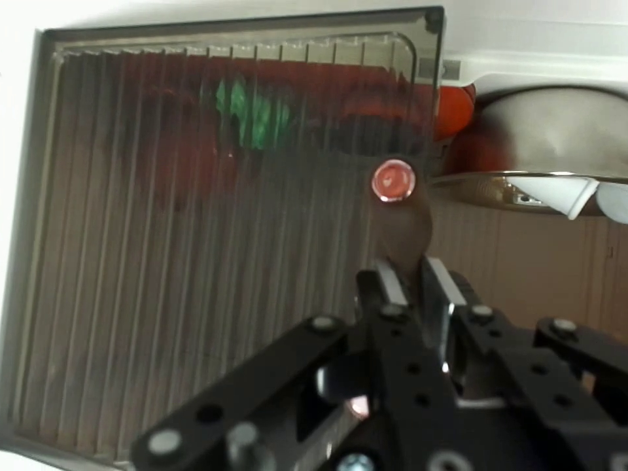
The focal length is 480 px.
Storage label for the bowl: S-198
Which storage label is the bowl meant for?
The bowl is meant for S-198.

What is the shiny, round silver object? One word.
Bowl

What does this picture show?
A black robot gripper reaches over a ribbed, see-through panel with blurry red and green items behind it, next to a metal bowl.

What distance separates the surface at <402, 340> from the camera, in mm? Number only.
112

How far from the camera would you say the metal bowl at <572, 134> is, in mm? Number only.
312

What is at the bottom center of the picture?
It is a black robotic gripper.

